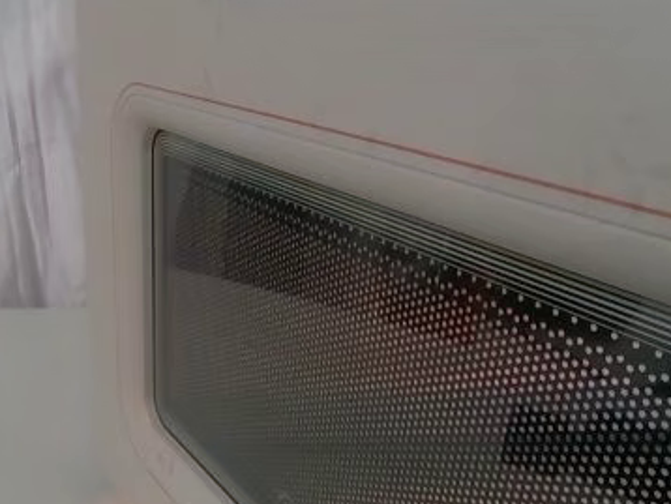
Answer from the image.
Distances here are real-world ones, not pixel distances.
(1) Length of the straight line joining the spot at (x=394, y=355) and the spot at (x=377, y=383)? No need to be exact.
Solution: 1 cm
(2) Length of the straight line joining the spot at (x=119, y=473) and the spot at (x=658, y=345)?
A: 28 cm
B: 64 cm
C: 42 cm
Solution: A
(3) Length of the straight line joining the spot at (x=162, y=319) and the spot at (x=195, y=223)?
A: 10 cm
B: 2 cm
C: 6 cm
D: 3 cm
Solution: C
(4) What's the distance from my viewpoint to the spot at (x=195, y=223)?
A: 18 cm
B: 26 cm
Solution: B
